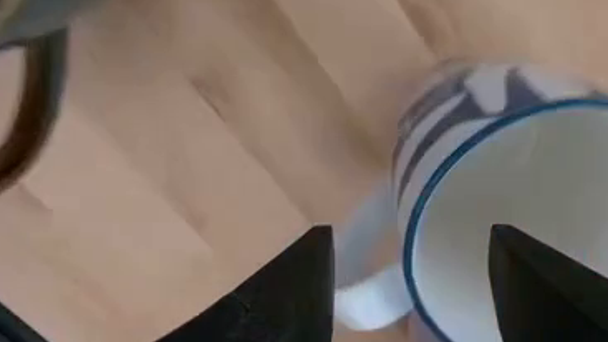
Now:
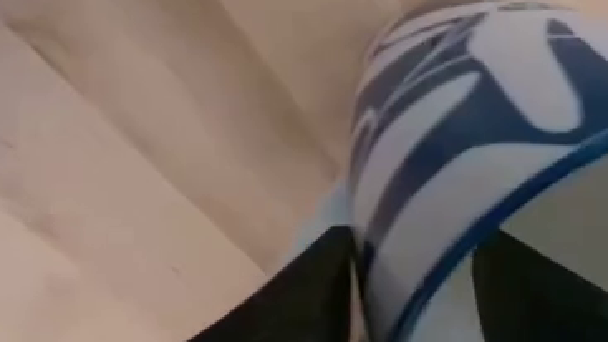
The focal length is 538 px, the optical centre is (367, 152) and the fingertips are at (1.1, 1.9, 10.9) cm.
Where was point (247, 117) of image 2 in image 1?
[332, 141]
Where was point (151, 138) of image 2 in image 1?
[270, 157]
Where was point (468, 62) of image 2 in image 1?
[462, 89]
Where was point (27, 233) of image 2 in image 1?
[185, 225]
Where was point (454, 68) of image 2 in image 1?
[455, 92]
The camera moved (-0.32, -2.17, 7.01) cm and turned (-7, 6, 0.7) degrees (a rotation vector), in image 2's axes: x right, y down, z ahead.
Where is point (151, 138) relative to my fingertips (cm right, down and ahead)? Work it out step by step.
Match in image 1: (270, 157)
Lens distortion: small
Corrected for the turn = (270, 157) rotated by (7, -6, -0.7) degrees = (209, 92)
Parallax in x = 209 - 151 = 58 px
Pixels from centre = 209 - 367 = -158 px
Depth = (focal length · move right - pixels from centre · move ahead) / parallax = (538 · (-0.32) - (-158) · 7.01) / 58 = (-172.16 - (-1107.58)) / 58 = 935.42 / 58 = 16.1 cm
Right of the camera = (x - centre x) · depth / focal length = (151 - 367) · 16.1 / 538 = -6.5 cm
Down from the camera = (y - centre y) · depth / focal length = (138 - 152) · 16.1 / 538 = -0.4 cm
From the fingertips = (right, down, depth) - fingertips = (-6.5, -0.4, 16.1) - (1.1, 1.9, 10.9) = (-7.6, -2.3, 5.2) cm
Is that point where the fingertips would close? no
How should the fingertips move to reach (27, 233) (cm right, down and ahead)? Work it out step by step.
Match in image 1: (185, 225)
Lens distortion: small
Corrected for the turn = (185, 225) rotated by (7, -6, -0.7) degrees = (122, 163)
Parallax in x = 122 - 27 = 95 px
Pixels from centre = 122 - 367 = -245 px
Depth = (focal length · move right - pixels from centre · move ahead) / parallax = (538 · (-0.32) - (-245) · 7.01) / 95 = (-172.16 - (-1717.45)) / 95 = 1545.29 / 95 = 16.3 cm
Right of the camera = (x - centre x) · depth / focal length = (27 - 367) · 16.3 / 538 = -10.3 cm
Down from the camera = (y - centre y) · depth / focal length = (233 - 152) · 16.3 / 538 = 2.5 cm
From the fingertips = (right, down, depth) - fingertips = (-10.3, 2.5, 16.3) - (1.1, 1.9, 10.9) = (-11.4, 0.6, 5.4) cm
Is that point where the fingertips would close? no
